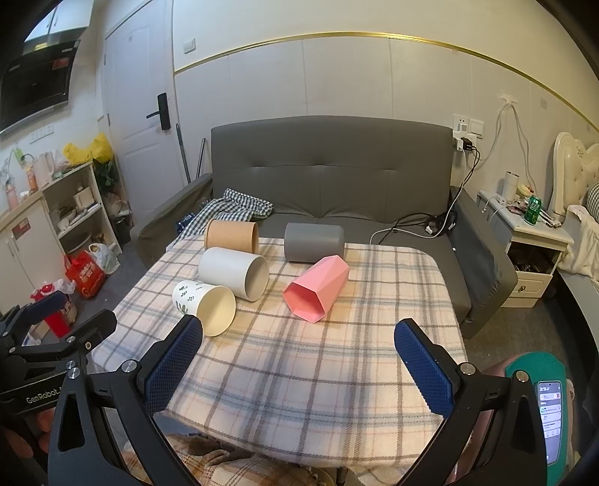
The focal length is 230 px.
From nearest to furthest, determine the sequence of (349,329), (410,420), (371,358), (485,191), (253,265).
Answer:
1. (410,420)
2. (371,358)
3. (349,329)
4. (253,265)
5. (485,191)

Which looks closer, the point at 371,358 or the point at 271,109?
the point at 371,358

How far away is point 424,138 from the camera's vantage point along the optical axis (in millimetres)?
764

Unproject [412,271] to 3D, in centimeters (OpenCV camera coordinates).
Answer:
(20.6, 3.7, 38.4)

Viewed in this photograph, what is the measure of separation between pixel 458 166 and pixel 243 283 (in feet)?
3.54

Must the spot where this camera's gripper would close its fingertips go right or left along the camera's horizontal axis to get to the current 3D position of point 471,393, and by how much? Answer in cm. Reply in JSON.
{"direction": "right", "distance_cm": 5.5}

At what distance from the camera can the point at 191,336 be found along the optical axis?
0.302ft

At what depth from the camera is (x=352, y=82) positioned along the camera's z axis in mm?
803

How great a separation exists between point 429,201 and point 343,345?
84.1 centimetres

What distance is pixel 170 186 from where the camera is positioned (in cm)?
140.7

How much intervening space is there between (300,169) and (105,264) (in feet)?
4.83

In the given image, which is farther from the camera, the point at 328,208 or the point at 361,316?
the point at 328,208

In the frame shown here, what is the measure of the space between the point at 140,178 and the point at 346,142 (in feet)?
5.12

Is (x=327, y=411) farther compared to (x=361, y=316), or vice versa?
(x=361, y=316)

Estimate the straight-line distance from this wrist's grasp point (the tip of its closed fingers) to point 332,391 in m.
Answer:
0.16

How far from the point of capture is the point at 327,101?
0.89m

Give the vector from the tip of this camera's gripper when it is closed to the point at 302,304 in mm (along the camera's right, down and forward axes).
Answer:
(3, 42, 204)

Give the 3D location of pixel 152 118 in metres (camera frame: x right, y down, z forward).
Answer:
(-0.982, -0.888, 1.121)

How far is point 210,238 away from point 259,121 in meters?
0.80

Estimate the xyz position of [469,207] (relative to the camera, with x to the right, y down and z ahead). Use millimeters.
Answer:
(672, -174, 718)

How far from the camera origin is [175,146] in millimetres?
1213

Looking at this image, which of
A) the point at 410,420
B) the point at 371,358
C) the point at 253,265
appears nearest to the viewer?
the point at 410,420

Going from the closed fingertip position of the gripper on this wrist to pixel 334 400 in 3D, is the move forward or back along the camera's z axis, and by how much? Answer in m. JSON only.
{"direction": "forward", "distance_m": 0.085}

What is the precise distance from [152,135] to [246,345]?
5.268 ft

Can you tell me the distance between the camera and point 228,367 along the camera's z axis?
0.25 m

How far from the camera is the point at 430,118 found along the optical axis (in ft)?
2.58

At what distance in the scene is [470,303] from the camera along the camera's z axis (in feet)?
1.82
